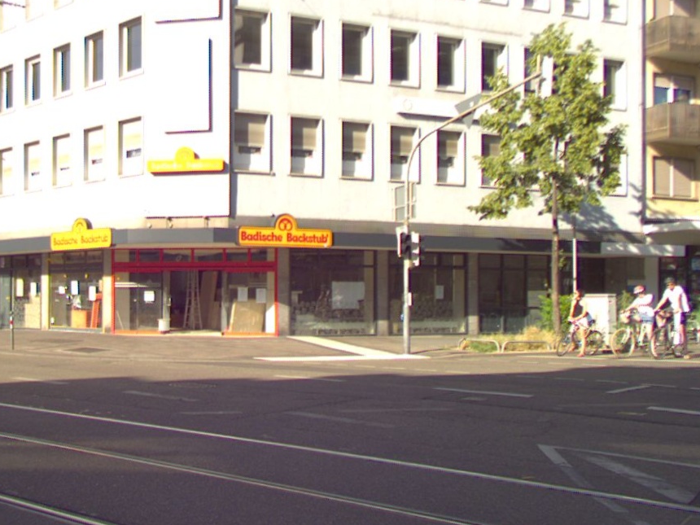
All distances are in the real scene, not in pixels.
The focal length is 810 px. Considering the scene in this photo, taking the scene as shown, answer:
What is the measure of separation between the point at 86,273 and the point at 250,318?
224 inches

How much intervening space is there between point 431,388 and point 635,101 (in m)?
22.7

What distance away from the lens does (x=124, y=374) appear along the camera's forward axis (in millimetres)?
14700

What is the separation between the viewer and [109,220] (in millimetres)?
24915

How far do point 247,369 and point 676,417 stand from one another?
28.0 ft

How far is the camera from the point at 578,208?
25.5 m

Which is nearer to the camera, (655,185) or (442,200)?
(442,200)

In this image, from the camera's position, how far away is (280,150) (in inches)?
985

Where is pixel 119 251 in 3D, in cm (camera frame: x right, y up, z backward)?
(-724, 36, -2488)

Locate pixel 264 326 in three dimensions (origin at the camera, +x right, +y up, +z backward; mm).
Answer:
(-2640, -1931, -25257)

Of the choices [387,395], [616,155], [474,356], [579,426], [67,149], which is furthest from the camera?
[67,149]

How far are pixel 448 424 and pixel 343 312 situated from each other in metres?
16.5

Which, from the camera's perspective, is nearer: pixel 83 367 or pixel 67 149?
pixel 83 367

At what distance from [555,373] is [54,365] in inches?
403

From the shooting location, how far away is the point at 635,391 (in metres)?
13.6

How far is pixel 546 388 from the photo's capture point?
1392 centimetres

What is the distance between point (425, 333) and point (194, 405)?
727 inches

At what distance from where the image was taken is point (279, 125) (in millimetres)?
25040

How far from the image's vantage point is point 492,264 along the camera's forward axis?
3276 centimetres

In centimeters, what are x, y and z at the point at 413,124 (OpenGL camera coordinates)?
(194, 433, -2758)

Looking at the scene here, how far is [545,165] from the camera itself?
24610 mm

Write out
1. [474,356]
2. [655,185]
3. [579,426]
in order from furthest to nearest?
[655,185] > [474,356] > [579,426]
